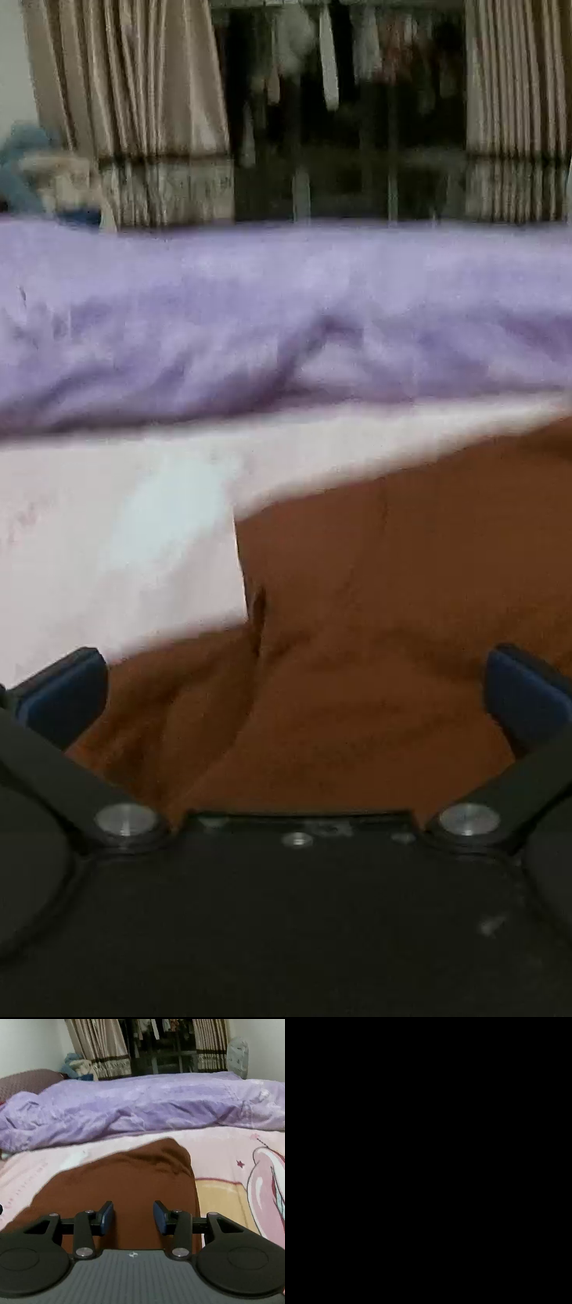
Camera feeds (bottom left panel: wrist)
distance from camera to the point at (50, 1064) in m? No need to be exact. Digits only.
1.8

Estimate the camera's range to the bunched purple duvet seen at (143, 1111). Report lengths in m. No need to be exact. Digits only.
0.5

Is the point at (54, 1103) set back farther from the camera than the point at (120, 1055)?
no

